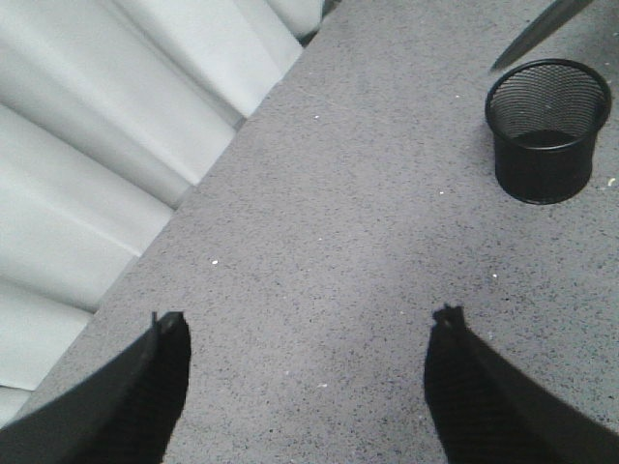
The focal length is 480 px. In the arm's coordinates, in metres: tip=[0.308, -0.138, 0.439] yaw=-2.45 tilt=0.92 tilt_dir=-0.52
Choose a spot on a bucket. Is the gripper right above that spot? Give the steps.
Bucket: pixel (547, 130)
Going straight down, the gripper lands at: (465, 431)
Offset right in the picture ~ 0.109 m
Offset up in the picture ~ 0.260 m
Picture right, in the arm's axes = (cos(yaw), sin(yaw)) = (cos(-2.45), sin(-2.45)) = (-0.770, -0.638)
Picture up, in the arm's axes = (-sin(yaw), cos(yaw)) = (0.638, -0.770)
Move = offset right * picture right + offset up * picture up = 0.109 * (-0.770, -0.638) + 0.260 * (0.638, -0.770) = (0.082, -0.270) m
New position = tip + move = (0.308, -0.138) + (0.082, -0.270) = (0.390, -0.408) m
Length of the move = sqrt(0.082**2 + (-0.270)**2) = 0.282 m
Lined up (within 0.02 m)? 0.282 >= 0.02, so no
